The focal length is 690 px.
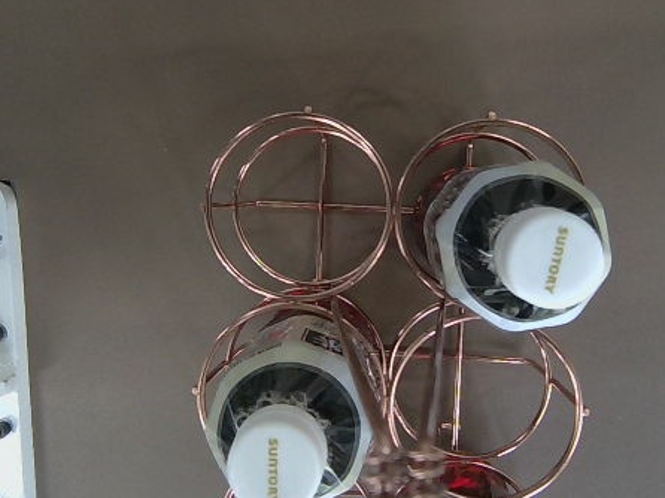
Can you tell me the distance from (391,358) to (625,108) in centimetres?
20.7

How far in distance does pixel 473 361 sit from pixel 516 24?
20.8 centimetres

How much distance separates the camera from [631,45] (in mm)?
404

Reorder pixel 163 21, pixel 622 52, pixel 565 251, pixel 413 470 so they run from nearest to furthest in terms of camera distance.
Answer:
pixel 565 251
pixel 413 470
pixel 622 52
pixel 163 21

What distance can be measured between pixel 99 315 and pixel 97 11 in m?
0.194

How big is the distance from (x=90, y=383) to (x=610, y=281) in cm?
33.6

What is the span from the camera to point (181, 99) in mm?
436

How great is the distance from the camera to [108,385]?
1.507 feet

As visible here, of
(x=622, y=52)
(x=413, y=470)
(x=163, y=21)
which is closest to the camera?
(x=413, y=470)

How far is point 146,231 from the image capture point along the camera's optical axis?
1.465 feet

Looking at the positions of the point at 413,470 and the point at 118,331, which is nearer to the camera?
the point at 413,470

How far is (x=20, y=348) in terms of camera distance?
1.502ft

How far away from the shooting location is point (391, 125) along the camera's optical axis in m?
0.424

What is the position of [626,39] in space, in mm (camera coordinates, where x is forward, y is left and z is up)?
(404, -175, 125)

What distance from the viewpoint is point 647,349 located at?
1.378 feet

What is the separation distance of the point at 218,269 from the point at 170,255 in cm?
3.2

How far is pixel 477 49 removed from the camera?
41.4cm

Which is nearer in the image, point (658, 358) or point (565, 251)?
point (565, 251)

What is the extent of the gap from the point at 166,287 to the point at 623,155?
0.968 ft

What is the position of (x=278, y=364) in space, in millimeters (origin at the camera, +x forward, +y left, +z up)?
(282, 22, -46)

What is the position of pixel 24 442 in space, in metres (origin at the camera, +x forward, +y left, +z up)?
(0.461, 0.200, -0.125)

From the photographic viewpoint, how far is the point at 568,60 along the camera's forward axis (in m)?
0.409

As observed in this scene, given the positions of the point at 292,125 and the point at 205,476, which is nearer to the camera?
the point at 292,125
